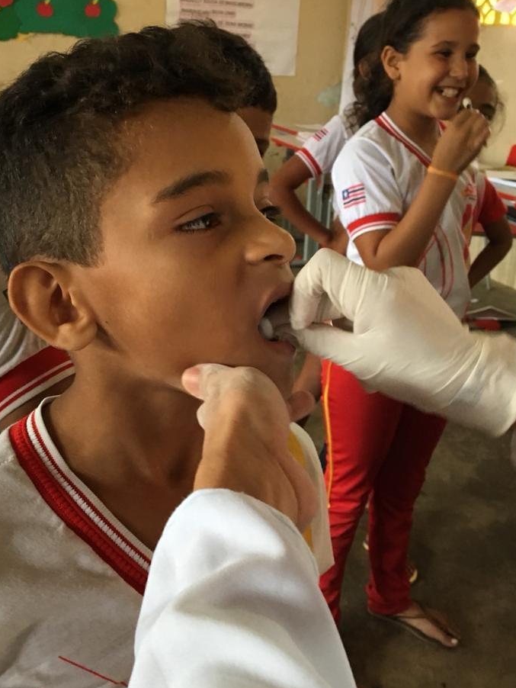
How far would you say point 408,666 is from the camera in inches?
77.0

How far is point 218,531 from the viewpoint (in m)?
0.50

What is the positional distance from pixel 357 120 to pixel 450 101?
413mm

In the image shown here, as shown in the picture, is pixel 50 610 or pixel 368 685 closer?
pixel 50 610

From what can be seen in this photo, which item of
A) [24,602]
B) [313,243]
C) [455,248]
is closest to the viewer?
[24,602]

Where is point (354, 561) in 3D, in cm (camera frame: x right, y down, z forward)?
(30, 68, 235)

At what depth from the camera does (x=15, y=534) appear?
740 millimetres

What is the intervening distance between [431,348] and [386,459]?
113cm

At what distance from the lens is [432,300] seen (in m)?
0.90

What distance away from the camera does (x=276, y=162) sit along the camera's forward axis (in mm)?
5195

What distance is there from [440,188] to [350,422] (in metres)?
0.55

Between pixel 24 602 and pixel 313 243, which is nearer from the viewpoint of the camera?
pixel 24 602

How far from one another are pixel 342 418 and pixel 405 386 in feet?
2.88

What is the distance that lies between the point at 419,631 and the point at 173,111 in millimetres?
1716

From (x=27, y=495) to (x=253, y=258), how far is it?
0.34 meters

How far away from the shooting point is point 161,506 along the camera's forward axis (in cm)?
85

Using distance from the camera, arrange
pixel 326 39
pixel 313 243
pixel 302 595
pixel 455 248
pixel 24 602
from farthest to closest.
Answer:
pixel 326 39 > pixel 313 243 > pixel 455 248 > pixel 24 602 > pixel 302 595

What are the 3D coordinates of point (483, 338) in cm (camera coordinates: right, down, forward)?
(26, -1, 86)

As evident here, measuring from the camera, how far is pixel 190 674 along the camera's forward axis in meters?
0.43

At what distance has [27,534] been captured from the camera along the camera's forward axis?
2.45 ft

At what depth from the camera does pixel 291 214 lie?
2.58 m

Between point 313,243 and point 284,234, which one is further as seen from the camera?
point 313,243

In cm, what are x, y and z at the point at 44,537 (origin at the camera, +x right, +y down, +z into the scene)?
(-22, 20, 75)
